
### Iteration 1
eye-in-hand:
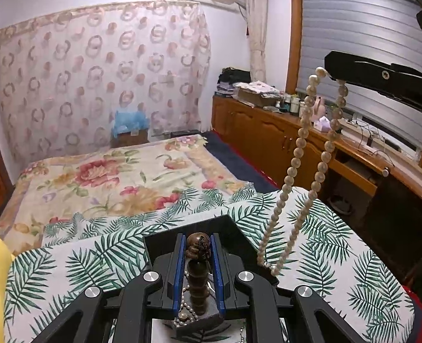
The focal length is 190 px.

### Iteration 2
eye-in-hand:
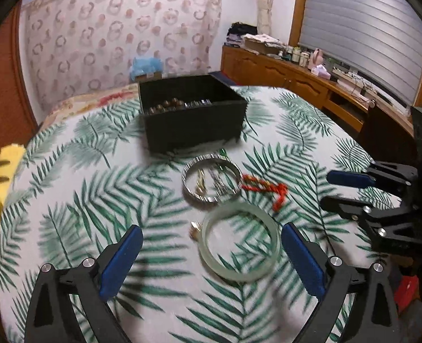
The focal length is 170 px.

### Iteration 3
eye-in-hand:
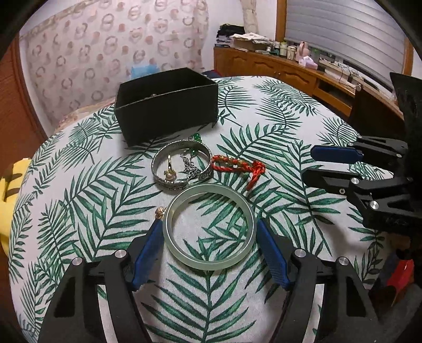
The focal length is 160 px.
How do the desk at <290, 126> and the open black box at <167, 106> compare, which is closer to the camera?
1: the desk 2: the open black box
2
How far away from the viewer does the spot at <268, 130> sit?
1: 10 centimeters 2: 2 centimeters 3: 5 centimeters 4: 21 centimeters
4
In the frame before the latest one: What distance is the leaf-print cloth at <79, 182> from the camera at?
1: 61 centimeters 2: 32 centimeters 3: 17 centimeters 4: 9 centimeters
3
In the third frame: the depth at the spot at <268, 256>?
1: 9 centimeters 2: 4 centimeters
1
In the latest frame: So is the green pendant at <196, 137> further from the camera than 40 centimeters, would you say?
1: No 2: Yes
1
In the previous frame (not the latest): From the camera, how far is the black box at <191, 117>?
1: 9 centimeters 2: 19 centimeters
2
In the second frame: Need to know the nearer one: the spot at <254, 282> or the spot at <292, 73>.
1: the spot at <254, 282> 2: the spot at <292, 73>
1
